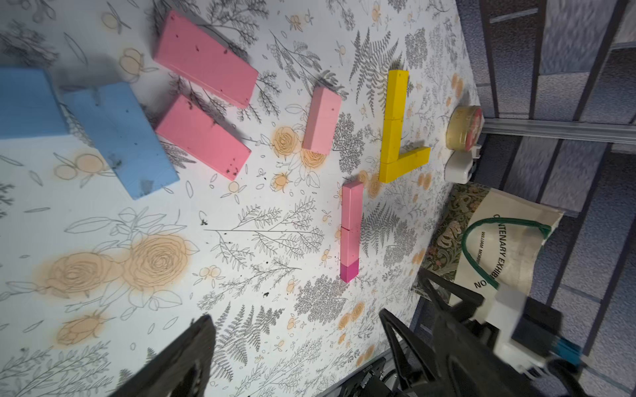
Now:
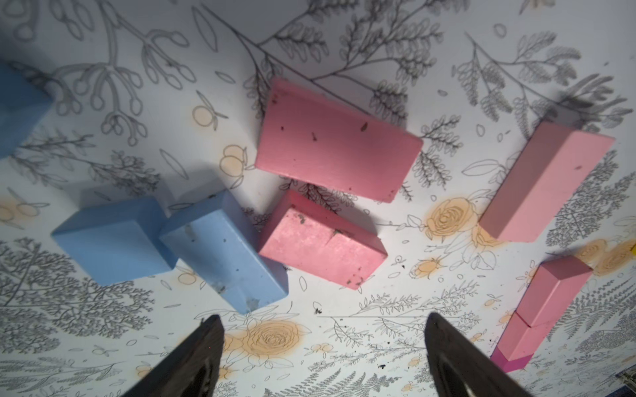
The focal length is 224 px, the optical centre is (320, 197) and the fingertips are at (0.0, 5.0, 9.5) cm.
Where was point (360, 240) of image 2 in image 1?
[231, 134]
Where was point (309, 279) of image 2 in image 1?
[194, 184]
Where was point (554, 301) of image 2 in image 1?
[353, 205]
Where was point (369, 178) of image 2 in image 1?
[231, 86]
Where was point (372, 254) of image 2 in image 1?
[242, 148]
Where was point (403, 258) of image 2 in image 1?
[264, 171]
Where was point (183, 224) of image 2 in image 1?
[90, 87]
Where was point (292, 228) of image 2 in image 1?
[183, 111]
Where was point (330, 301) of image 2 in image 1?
[214, 211]
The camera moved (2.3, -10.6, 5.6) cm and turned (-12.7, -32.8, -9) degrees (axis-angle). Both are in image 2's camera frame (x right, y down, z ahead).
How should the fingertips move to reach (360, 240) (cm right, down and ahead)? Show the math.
Match in image 1: (231, 134)
Lens distortion: small
With the camera's turn undone = (231, 134) rotated by (12.7, 32.8, 9) degrees = (378, 75)
Shift in y = 75 - 240 = -165 px
Pixels from centre = 75 - 197 = -122 px
Depth = (focal length × move down - pixels from centre × move ahead) / shift = (224 × (-10.6) - (-122) × 5.6) / (-165) = (-2374.4 - (-683.2)) / (-165) = -1691.2 / (-165) = 10.2 cm
Right of the camera ≈ 1.8 cm
Down from the camera ≈ 1.8 cm
From the fingertips = (right, down, depth) - fingertips = (1.8, 1.8, 10.2) - (0.0, 5.0, 9.5) = (1.8, -3.2, 0.7) cm
If I closed now, would that point be between the fingertips? no
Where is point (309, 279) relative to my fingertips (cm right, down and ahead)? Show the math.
Match in image 1: (194, 184)
Lens distortion: small
With the camera's turn undone = (194, 184) rotated by (12.7, 32.8, 9) degrees = (338, 128)
Shift in y = 128 - 279 = -151 px
Pixels from centre = 128 - 197 = -69 px
Depth = (focal length × move down - pixels from centre × move ahead) / shift = (224 × (-10.6) - (-69) × 5.6) / (-151) = (-2374.4 - (-386.4)) / (-151) = -1988 / (-151) = 13.2 cm
Right of the camera ≈ -0.7 cm
Down from the camera ≈ 4.5 cm
From the fingertips = (right, down, depth) - fingertips = (-0.7, 4.5, 13.2) - (0.0, 5.0, 9.5) = (-0.7, -0.5, 3.7) cm
If I closed now, would that point be between the fingertips? no
